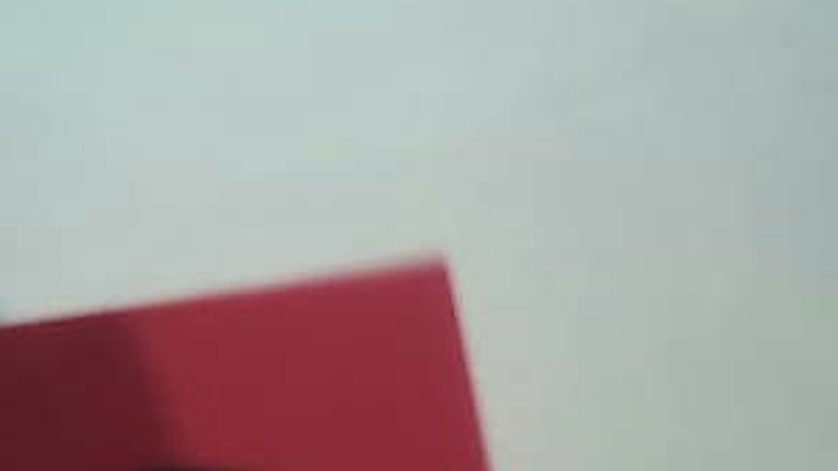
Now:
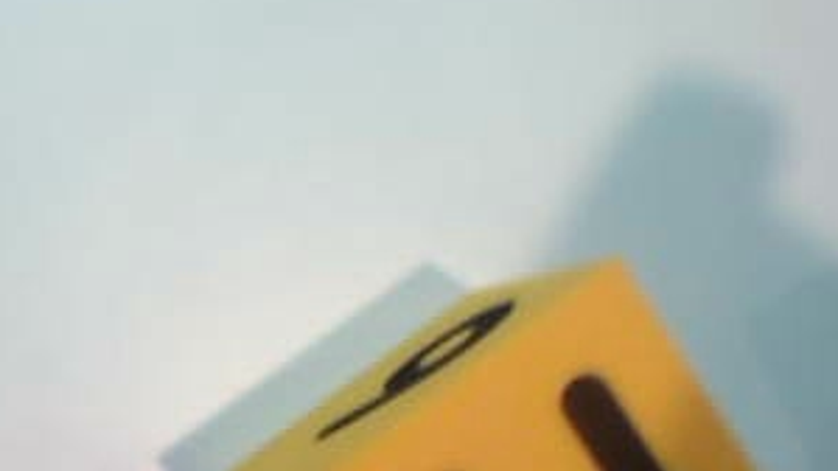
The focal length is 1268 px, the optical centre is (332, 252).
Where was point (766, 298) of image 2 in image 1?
out of view
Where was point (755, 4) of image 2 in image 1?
out of view
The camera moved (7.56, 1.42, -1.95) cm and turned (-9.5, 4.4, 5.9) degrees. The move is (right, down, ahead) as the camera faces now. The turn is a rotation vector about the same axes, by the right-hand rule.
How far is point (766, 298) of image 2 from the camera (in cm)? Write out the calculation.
In image 1: out of view, so can't triangulate
Depth ≈ 20.4 cm
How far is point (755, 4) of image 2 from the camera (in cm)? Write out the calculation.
In image 1: out of view, so can't triangulate
Depth ≈ 20.7 cm
